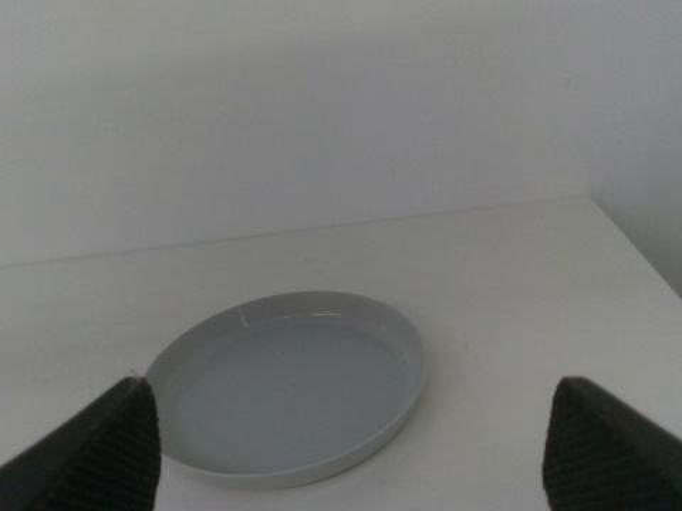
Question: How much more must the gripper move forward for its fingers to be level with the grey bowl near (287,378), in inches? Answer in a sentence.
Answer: The forward offset of the grey bowl from the gripper's fingertips along the tool axis is 10.7 inches.

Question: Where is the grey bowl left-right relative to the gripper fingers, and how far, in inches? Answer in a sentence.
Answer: The off-center distance of the grey bowl from the gripper centerline is 1.1 inches left.

